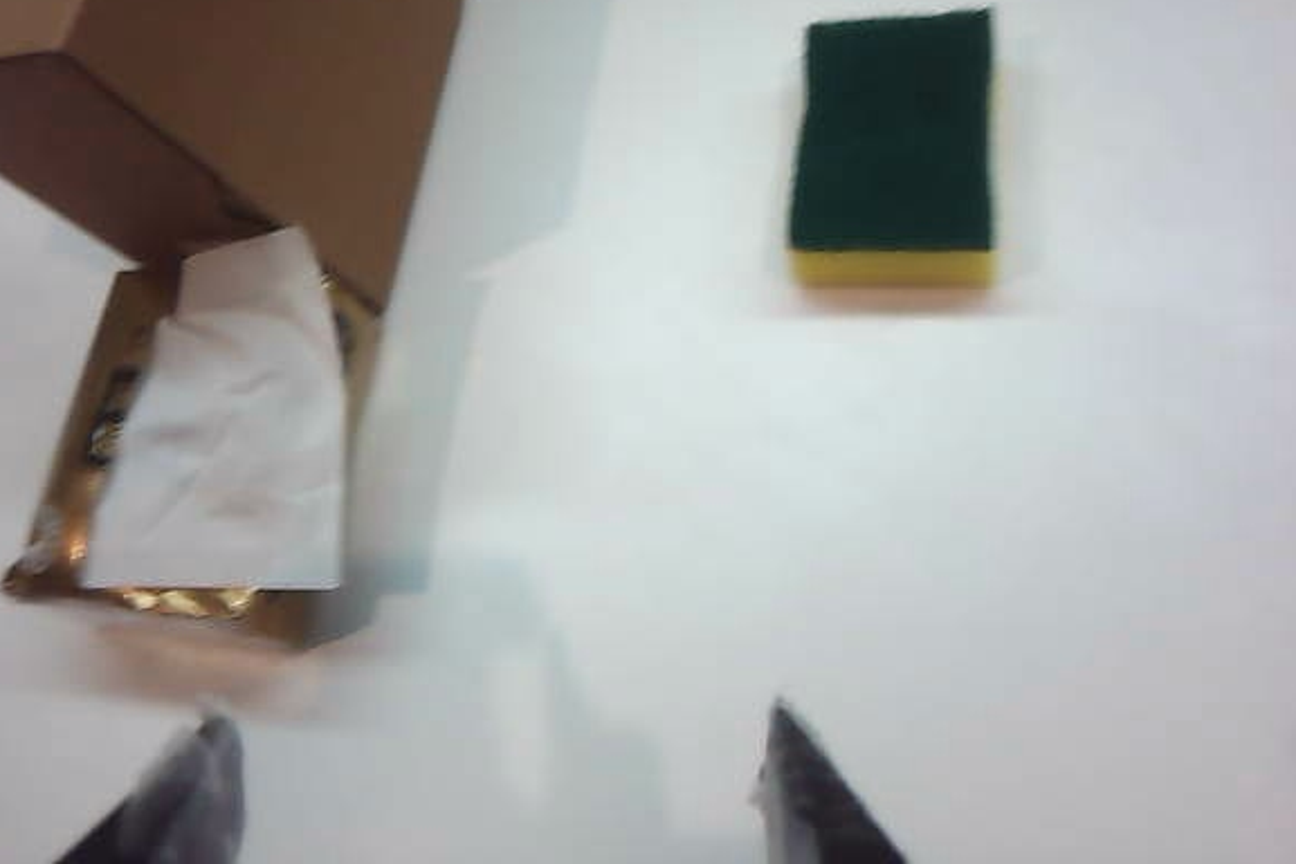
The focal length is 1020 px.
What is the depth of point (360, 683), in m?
0.369
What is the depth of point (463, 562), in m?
0.376
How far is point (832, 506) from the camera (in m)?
0.344
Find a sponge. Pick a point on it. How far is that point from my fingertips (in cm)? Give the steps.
Where the fingertips would meet: at (508, 719), depth ~ 9.6 cm
Sponge: at (892, 149), depth ~ 36.6 cm
Ahead = object depth - fingertip depth = 36.6 - 9.6 = 27.0 cm
Right of the fingertips ~ 11.3 cm
Down from the fingertips ~ -9.9 cm
Straight-line distance = sqrt(ahead**2 + right**2 + down**2) = sqrt(27.0**2 + 11.3**2 + (-9.9)**2) = 30.9 cm
